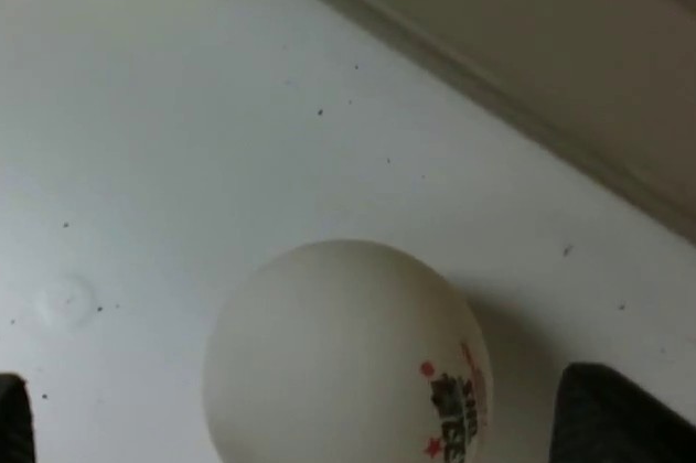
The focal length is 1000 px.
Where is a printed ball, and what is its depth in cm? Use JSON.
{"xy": [346, 388], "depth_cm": 12.8}
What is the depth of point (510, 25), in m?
0.183
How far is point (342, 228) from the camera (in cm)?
17.6
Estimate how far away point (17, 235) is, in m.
0.183
